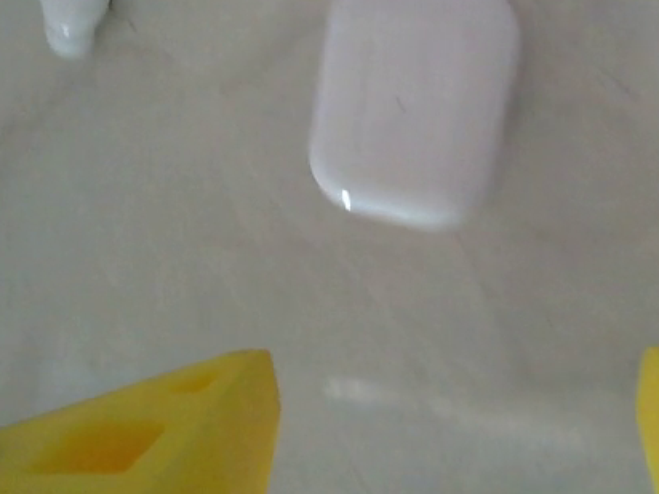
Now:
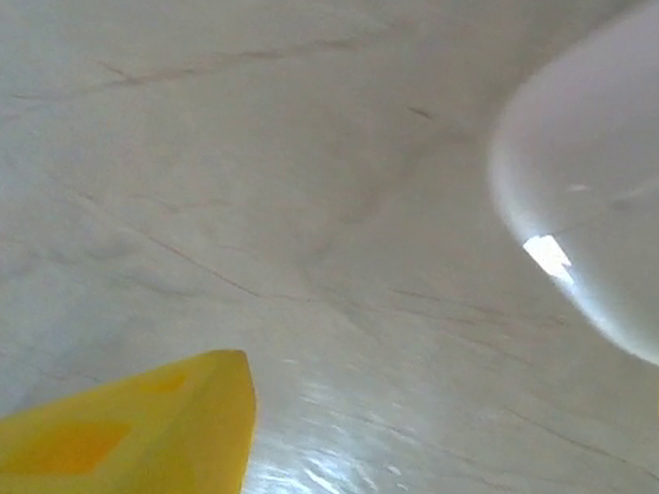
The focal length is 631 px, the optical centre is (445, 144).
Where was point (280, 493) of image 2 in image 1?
out of view
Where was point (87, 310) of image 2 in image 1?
out of view
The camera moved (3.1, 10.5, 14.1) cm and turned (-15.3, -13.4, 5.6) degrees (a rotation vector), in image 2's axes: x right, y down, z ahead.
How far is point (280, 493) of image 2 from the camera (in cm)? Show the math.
Same point in image 1: out of view, so can't triangulate
Depth by eye: about 17.3 cm
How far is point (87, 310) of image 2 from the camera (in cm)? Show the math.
Same point in image 1: out of view, so can't triangulate
Depth by eye: about 16.7 cm
